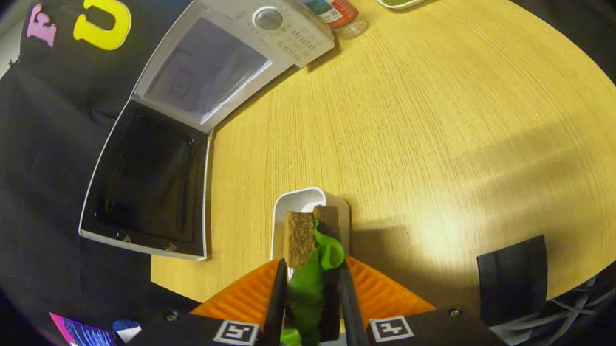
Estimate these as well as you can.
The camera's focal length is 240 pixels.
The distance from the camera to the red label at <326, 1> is 275 mm.
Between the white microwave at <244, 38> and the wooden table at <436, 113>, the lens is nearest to the wooden table.
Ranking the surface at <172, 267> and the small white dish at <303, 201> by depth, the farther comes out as the surface at <172, 267>.
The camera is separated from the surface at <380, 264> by 221 mm.
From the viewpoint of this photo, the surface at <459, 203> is 188 mm away.
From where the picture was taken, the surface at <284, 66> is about 399 mm away.
